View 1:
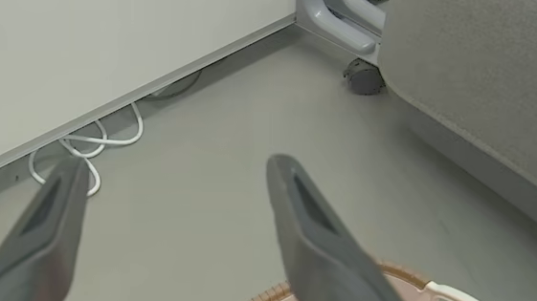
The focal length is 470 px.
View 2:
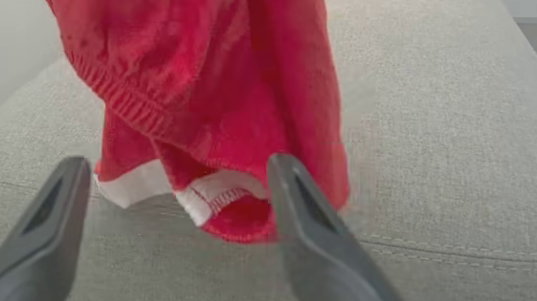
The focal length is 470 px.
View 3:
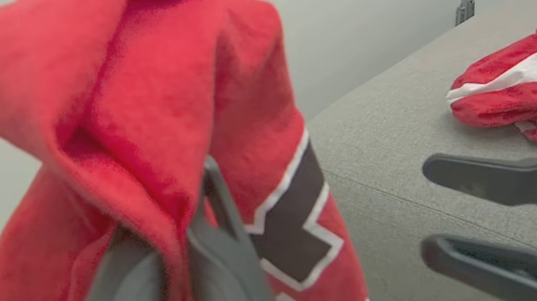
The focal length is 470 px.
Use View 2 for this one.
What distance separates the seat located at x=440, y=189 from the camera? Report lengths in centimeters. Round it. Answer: 31 cm
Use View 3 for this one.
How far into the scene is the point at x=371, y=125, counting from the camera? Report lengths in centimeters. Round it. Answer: 60 cm
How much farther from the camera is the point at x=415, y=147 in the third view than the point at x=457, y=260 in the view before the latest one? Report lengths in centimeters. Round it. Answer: 25 cm
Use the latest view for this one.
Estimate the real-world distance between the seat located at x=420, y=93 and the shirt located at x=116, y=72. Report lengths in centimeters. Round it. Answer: 60 cm
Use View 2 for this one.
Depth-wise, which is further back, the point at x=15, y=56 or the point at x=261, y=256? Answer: The point at x=15, y=56
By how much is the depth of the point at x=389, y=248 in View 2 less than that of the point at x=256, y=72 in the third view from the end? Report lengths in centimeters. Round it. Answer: 55 cm
